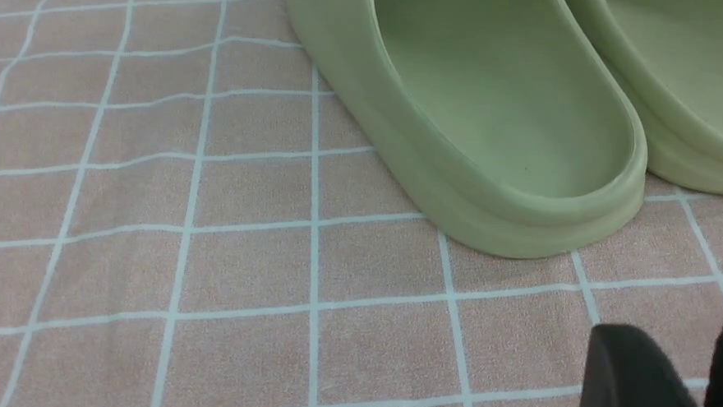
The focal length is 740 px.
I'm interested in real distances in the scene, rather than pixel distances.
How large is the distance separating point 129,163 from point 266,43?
0.367ft

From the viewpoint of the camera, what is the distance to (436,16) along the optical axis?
379 mm

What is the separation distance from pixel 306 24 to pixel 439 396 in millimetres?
206

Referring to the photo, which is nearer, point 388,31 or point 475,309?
point 475,309

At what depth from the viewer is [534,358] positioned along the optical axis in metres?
0.268

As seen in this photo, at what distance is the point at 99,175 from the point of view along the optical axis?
34.4 centimetres

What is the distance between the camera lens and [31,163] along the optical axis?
35.2 centimetres

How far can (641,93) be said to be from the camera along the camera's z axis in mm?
320

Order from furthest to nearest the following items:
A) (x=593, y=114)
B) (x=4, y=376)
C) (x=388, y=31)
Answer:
(x=388, y=31) > (x=593, y=114) > (x=4, y=376)

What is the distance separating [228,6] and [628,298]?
0.944ft

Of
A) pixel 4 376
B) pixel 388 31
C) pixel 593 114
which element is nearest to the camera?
pixel 4 376

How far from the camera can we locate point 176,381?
26.7 centimetres

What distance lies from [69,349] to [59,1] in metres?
0.263

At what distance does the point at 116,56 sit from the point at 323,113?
5.02 inches

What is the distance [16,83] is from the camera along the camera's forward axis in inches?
15.65

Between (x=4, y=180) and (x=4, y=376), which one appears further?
(x=4, y=180)

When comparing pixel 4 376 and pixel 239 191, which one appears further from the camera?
pixel 239 191

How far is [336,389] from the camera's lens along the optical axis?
0.860 ft

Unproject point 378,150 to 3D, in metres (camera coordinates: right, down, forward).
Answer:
(0.007, -0.023, 0.324)

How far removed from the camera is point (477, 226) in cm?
29.1

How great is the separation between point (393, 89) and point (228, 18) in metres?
0.183

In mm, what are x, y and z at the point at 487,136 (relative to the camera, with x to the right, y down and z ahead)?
(57, -31, 334)

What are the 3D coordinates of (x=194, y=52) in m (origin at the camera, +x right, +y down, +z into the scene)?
(-0.092, -0.083, 0.412)
